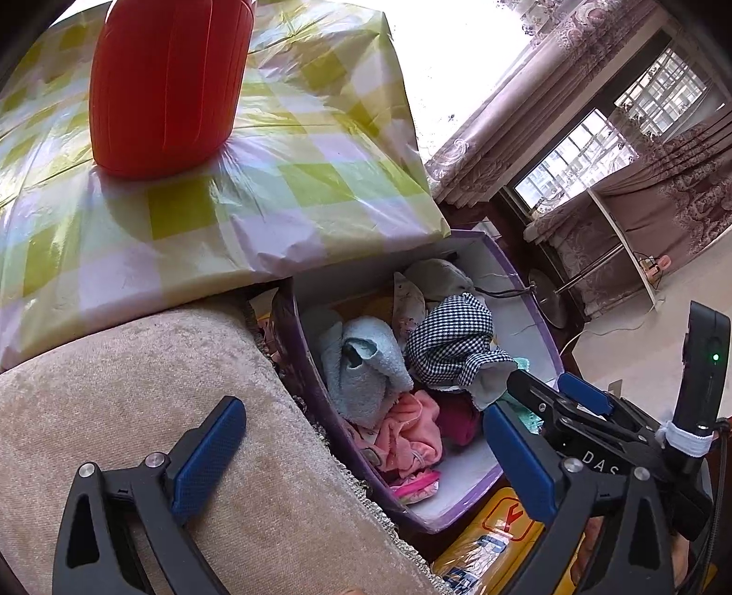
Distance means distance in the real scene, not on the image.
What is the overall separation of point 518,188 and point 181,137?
2302 millimetres

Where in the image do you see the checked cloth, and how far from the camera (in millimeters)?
[453,337], 264 millimeters

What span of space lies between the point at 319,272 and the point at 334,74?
0.292 m

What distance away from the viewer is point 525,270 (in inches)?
63.86

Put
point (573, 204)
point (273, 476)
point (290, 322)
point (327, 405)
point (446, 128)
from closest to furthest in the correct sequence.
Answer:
1. point (273, 476)
2. point (327, 405)
3. point (290, 322)
4. point (446, 128)
5. point (573, 204)

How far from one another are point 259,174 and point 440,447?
283mm

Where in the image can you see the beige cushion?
(112,393)

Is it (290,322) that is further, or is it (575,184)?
(575,184)

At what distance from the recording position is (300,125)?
27.6cm

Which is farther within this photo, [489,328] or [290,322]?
[489,328]

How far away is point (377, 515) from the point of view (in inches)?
5.27

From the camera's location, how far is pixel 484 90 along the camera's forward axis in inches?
34.97

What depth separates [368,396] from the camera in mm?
234

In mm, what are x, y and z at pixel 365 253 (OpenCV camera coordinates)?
(0, -35, 226)

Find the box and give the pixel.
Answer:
[532,294]

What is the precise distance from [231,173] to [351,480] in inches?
9.44

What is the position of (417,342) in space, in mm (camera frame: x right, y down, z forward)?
(50, 43, 274)

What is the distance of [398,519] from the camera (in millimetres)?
155

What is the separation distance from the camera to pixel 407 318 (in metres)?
0.318

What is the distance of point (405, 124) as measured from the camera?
0.296 m
